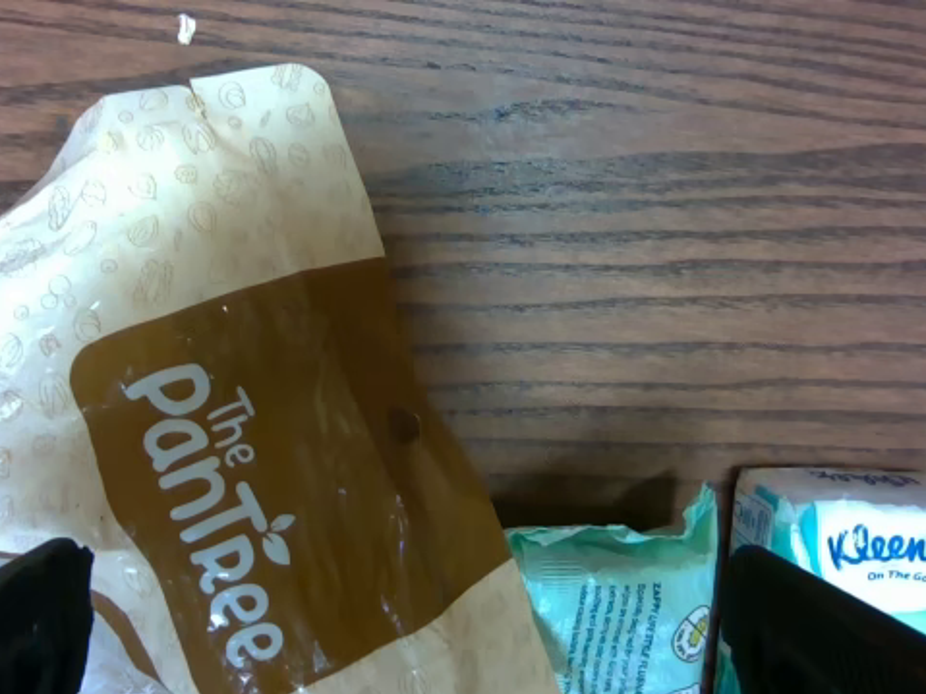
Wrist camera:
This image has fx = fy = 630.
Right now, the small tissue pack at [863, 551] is 4.2 inches from the gripper tips.
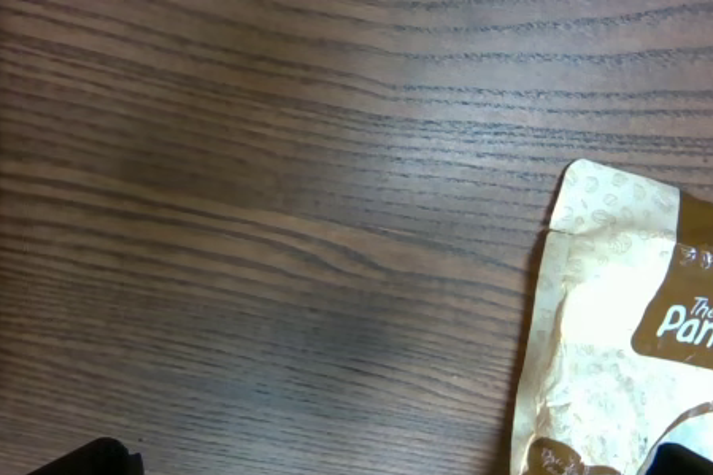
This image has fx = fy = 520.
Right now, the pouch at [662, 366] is 5.9 inches from the gripper tips.
